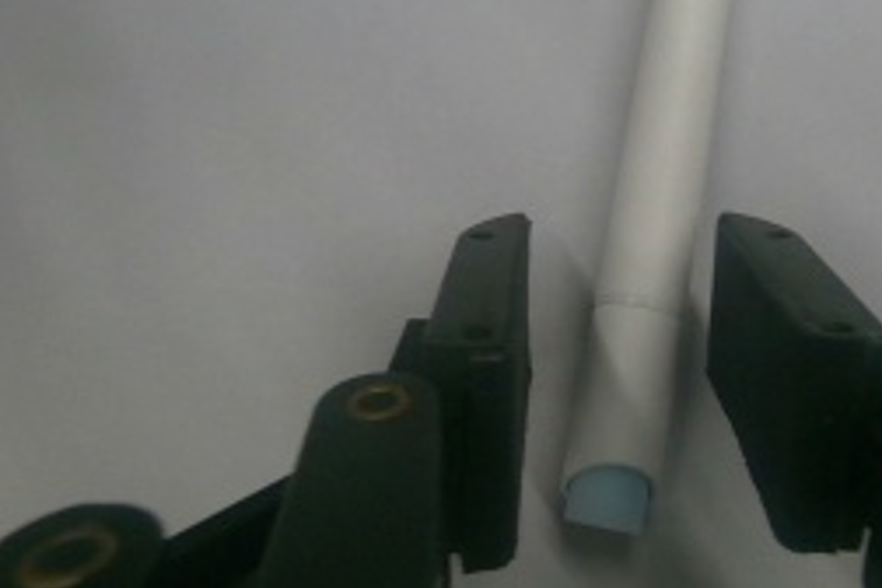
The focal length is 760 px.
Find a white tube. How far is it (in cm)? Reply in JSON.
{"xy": [617, 432], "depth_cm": 9.9}
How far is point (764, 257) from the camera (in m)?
0.082
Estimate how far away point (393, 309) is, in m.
0.116
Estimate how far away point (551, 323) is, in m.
0.115
